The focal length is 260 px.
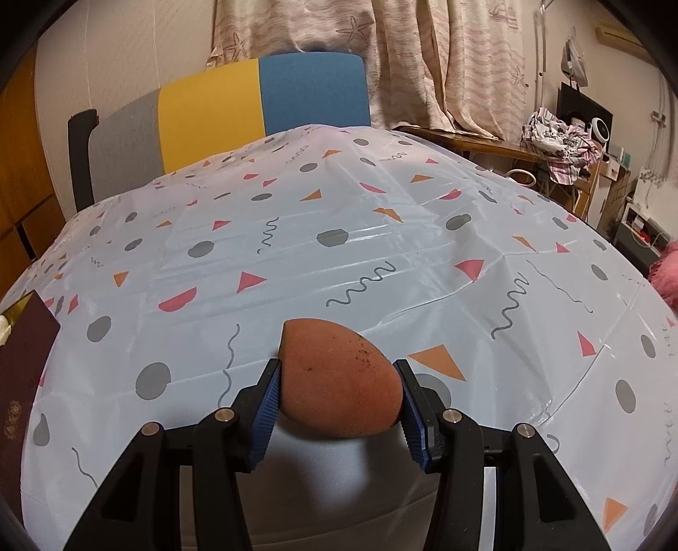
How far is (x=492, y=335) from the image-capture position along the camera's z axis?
0.152m

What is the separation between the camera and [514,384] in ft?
0.403

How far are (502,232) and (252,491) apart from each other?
31.9 centimetres

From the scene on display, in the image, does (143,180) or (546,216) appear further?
(143,180)

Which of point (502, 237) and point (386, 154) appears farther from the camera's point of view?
point (386, 154)

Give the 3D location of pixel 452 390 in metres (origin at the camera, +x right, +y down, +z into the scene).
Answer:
(0.064, 0.052, 0.128)

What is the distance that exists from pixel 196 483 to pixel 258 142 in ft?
2.648

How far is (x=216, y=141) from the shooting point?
691 mm

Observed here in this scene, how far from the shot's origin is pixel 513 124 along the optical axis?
0.934 meters

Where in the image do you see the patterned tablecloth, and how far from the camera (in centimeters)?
[339,237], 24.8 centimeters

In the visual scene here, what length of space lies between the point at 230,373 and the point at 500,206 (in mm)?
374

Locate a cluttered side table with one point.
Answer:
(551, 140)

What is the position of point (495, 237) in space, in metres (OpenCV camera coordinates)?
(0.169, -0.062, 0.236)

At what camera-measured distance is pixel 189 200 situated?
0.387 metres

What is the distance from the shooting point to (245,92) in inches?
24.66

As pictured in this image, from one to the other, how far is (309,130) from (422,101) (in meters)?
0.588

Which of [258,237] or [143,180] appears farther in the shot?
[143,180]

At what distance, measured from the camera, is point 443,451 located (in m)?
0.064

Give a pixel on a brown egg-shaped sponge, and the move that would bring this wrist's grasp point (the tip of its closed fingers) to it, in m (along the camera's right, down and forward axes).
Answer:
[339,382], offset (0.000, -0.006, -0.040)

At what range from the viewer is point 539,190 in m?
1.174
